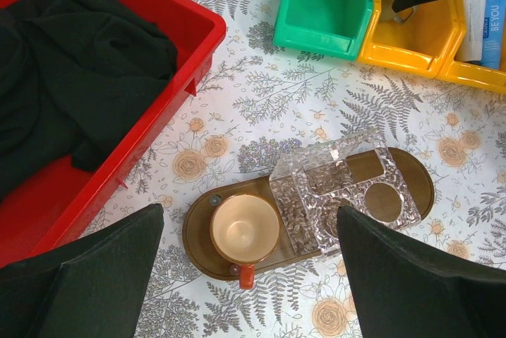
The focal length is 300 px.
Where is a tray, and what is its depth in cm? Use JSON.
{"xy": [208, 261], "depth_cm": 31.0}
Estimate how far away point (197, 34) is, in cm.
37.9
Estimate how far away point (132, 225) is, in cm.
11.2
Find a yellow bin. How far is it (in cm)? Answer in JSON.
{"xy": [393, 51], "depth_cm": 42.0}
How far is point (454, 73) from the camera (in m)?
0.431
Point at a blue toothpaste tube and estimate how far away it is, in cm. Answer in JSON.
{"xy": [489, 62], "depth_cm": 45.3}
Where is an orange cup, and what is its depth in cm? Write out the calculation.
Pixel: (245, 224)
Endpoints: (211, 220), (270, 254)
Apparent size = √((270 - 211)² + (254 - 220)²) = 68 px
Physical size ≈ 6.0 cm
Distance from the camera = focal length × physical size / apparent size = 300 × 6.0 / 68 = 26.5 cm
